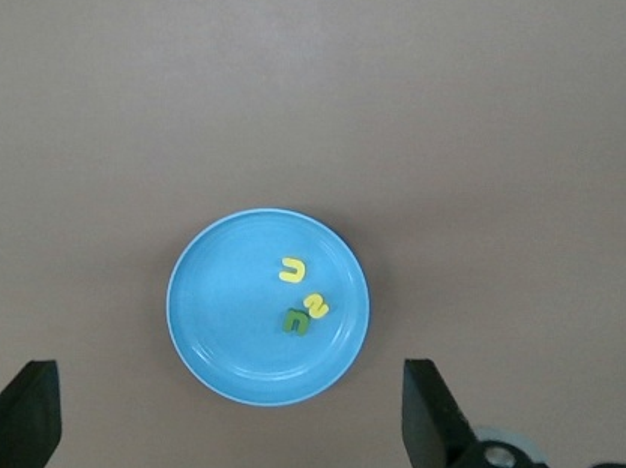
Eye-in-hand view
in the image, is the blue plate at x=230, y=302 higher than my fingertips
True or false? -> True.
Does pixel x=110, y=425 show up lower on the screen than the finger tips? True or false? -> True.
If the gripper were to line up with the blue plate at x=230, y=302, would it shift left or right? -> The answer is left.
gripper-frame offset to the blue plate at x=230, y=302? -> Move the gripper 31 millimetres to the left, 126 millimetres down and 412 millimetres forward.
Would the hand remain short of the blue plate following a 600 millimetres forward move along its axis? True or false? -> false
